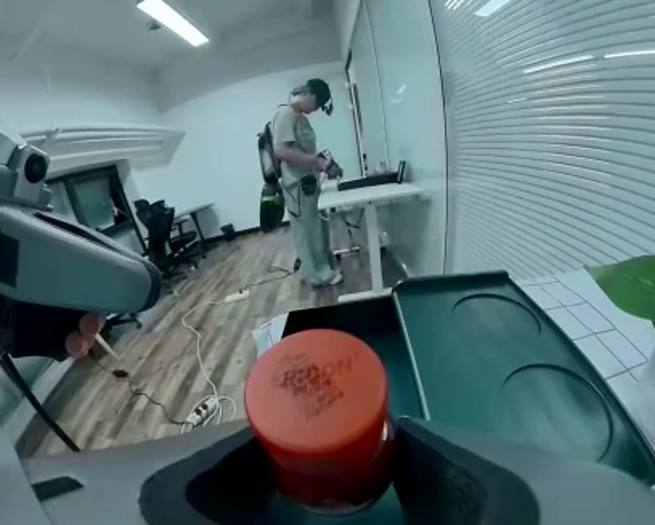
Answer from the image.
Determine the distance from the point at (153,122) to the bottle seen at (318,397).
5.07 m
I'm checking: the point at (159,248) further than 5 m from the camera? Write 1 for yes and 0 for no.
0
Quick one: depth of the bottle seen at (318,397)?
0.06 m
